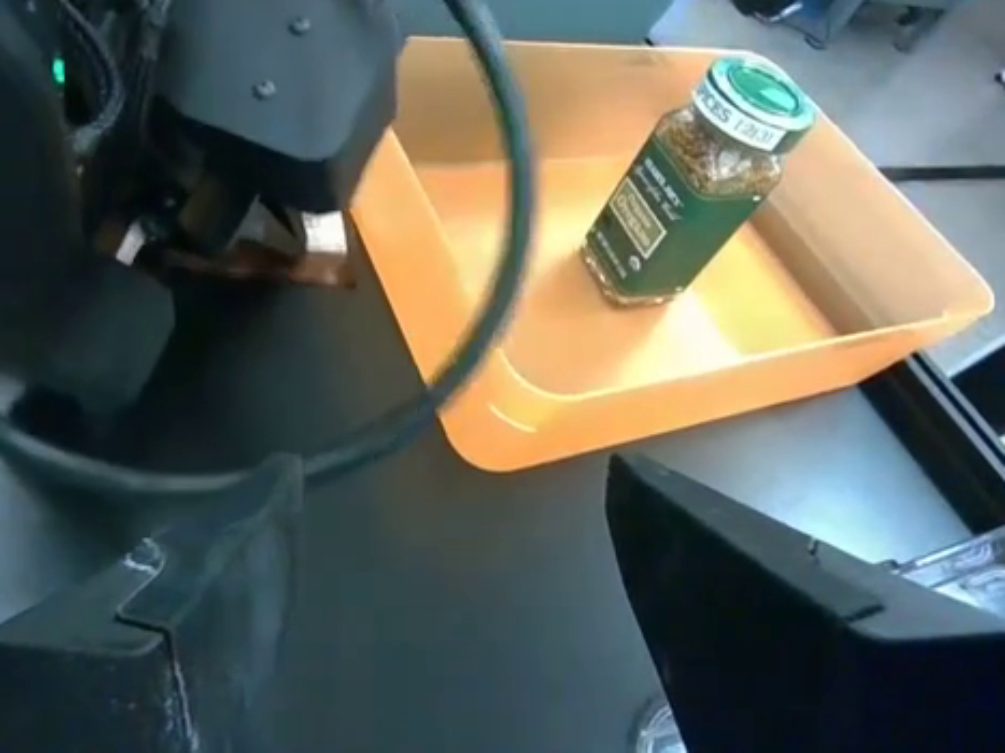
Q: Is the orange bin located at column 836, row 287 farther from the left or right edge of the photo?
A: left
Q: If this photo were cut into a left photo and a right photo, which one, left or right, would the green-capped jar mostly fit into?
A: right
